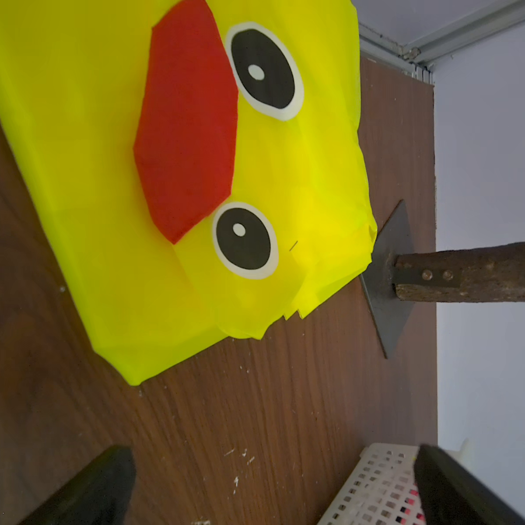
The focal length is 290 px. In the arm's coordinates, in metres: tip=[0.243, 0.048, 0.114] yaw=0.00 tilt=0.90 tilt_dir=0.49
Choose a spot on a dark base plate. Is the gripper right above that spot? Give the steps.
Dark base plate: pixel (391, 310)
Where the gripper would land: (148, 374)
Offset right in the picture ~ 0.323 m
Offset up in the picture ~ -0.017 m (measured in the arm's xy plane; from this camera angle, the point appears above the landing spot)
Picture right, in the arm's axes = (cos(yaw), sin(yaw)) = (cos(0.00), sin(0.00)) = (1.000, 0.000)
Picture up, in the arm's axes = (-sin(yaw), cos(yaw)) = (0.000, 1.000)
Move = offset right * picture right + offset up * picture up = 0.323 * (1.000, 0.000) + (-0.017) * (0.000, 1.000) = (0.323, -0.017) m
Goal = tip + move = (0.243, 0.048) + (0.323, -0.017) = (0.566, 0.031) m
Length of the move = sqrt(0.323**2 + (-0.017)**2) = 0.323 m
Lined up (within 0.02 m)? 0.323 >= 0.02, so no
